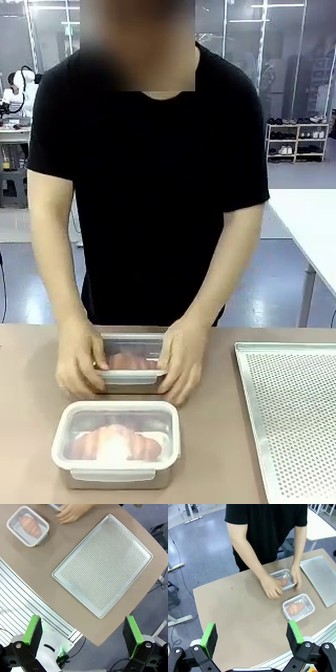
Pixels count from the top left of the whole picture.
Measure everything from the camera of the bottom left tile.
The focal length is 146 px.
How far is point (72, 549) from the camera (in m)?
0.66
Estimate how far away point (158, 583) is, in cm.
158.6
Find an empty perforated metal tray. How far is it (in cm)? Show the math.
Location: (103, 564)
Opposite edges: (79, 543), (128, 588)
Apparent span = sqrt((128 - 79)**2 + (588 - 543)**2) = 67 px
Actual span ~ 30.9 cm
Depth = focal length * actual span / apparent span = 146 * 30.9 / 67 = 67.3 cm
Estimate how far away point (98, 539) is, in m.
0.66
